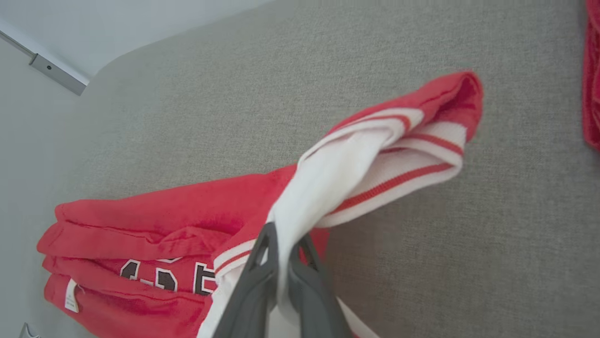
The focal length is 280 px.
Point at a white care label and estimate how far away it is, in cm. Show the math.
Location: (71, 304)
Endpoints: (71, 278), (71, 310)
Size in pixels = 310 - 278 = 32 px
True size ≈ 3.0 cm
Depth = focal length * true size / size in pixels = 280 * 3.0 / 32 = 26.2 cm
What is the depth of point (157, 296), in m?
0.205
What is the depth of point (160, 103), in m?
0.319
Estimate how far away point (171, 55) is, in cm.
35.8
